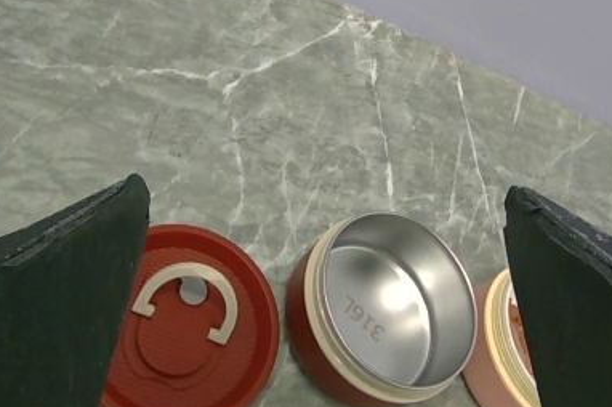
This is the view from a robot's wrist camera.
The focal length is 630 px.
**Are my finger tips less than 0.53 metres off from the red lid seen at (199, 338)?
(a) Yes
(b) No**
(a)

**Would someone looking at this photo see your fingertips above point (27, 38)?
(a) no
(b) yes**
(a)

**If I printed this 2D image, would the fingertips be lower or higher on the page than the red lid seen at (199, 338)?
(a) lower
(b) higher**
(b)

